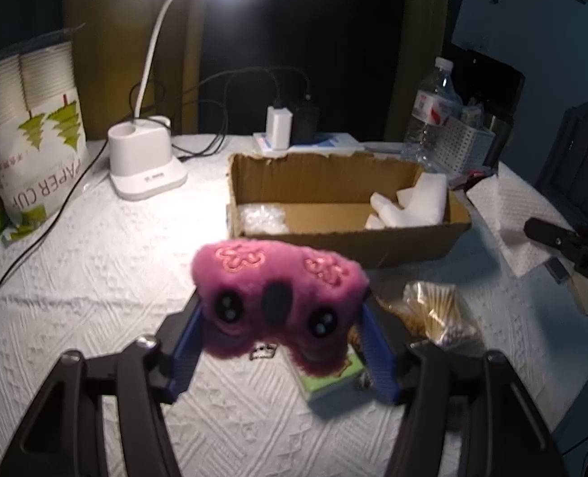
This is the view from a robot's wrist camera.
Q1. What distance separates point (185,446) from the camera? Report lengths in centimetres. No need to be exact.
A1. 14 centimetres

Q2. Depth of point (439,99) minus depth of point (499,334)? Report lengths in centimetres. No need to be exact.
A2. 14 centimetres

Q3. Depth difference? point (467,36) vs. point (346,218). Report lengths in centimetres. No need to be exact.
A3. 83 centimetres

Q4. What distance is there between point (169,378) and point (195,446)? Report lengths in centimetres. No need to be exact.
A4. 13 centimetres

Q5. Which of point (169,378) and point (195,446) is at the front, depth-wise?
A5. Point (169,378)

